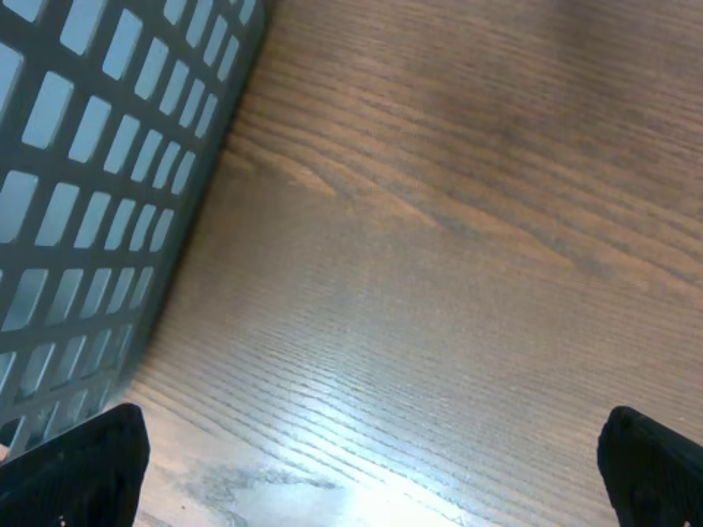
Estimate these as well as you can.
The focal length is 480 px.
- the spot at pixel (665, 72) depth: 29.0 cm.
- proximity winner the spot at pixel (273, 82) vs the spot at pixel (76, 466): The spot at pixel (76, 466).
- depth at the spot at pixel (470, 308): 30.5 cm.
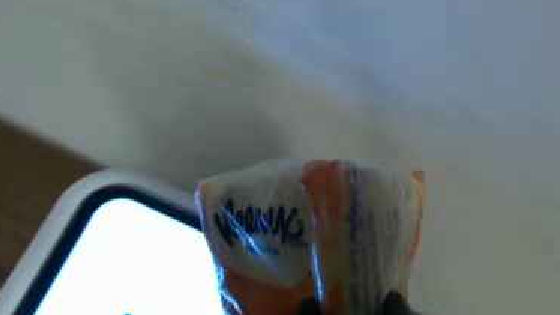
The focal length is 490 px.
- the spot at pixel (192, 306) depth: 20.1 cm.
- proximity winner the spot at pixel (5, 294) vs the spot at pixel (502, 141): The spot at pixel (5, 294).
- depth at the spot at pixel (45, 209): 28.2 cm.
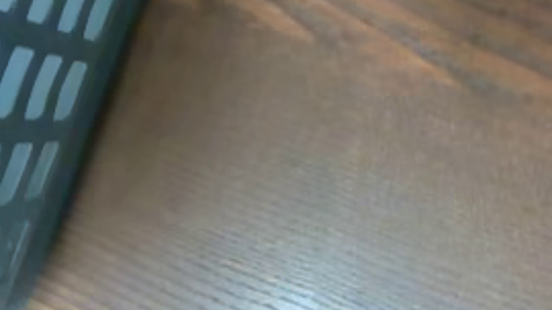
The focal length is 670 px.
- the spot at pixel (113, 141) depth: 34.9 cm.
- depth at the spot at pixel (140, 288): 34.4 cm.
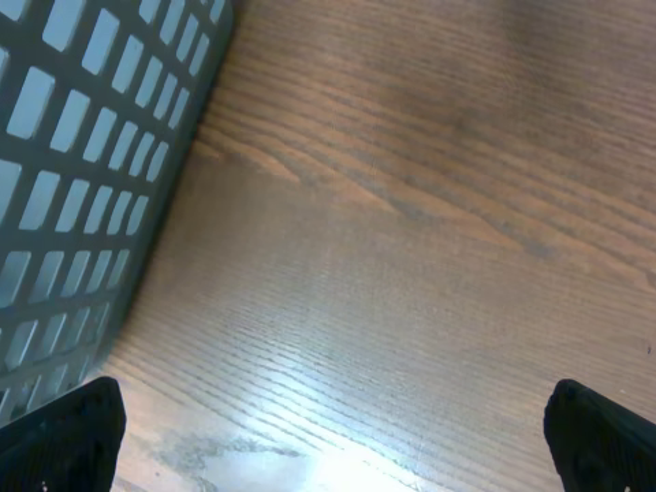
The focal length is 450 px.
- the spot at pixel (630, 246) depth: 28.9 cm.
- depth at the spot at pixel (473, 200): 30.5 cm.
